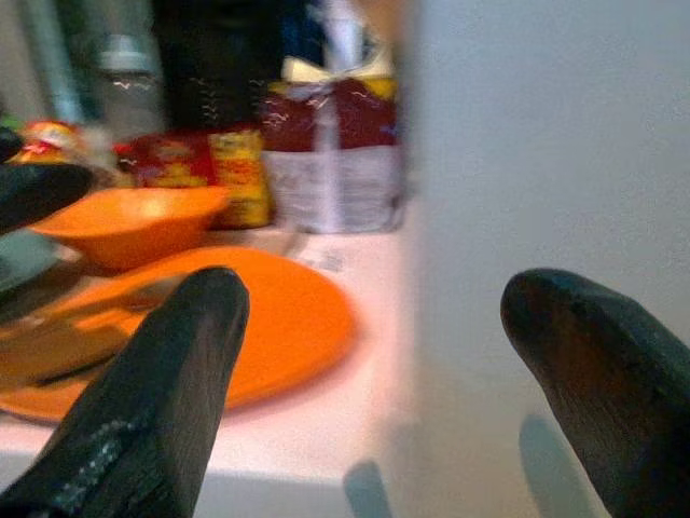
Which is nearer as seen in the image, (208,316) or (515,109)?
(208,316)

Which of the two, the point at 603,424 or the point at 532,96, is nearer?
the point at 603,424

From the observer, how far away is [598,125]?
112mm

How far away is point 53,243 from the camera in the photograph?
41.1 centimetres

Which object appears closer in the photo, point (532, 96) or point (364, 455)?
point (532, 96)

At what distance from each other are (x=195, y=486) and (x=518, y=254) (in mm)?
102

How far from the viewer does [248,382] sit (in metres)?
0.227

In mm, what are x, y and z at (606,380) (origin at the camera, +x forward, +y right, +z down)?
(70, 42, 20)

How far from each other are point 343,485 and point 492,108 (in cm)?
15.0

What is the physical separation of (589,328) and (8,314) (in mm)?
394

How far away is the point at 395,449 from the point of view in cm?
18.3

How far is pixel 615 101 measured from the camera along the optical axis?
11.0 centimetres

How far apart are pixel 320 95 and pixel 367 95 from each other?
1.96 inches

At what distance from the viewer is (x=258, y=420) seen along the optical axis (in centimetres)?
21.1

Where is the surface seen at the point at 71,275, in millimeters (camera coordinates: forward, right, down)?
(401, -253, 18)

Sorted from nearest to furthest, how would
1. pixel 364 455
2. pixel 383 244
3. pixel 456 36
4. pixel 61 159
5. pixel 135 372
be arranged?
pixel 135 372
pixel 456 36
pixel 364 455
pixel 383 244
pixel 61 159

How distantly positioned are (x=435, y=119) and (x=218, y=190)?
16.73 inches

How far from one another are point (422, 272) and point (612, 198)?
56 mm

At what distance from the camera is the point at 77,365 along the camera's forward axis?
0.840 feet

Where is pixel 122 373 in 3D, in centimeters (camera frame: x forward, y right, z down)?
(6.2, -3.2, 1.7)

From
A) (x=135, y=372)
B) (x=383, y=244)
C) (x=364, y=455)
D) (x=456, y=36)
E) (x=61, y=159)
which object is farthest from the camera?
(x=61, y=159)

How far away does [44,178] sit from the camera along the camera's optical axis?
190mm

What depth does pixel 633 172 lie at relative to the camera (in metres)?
0.115
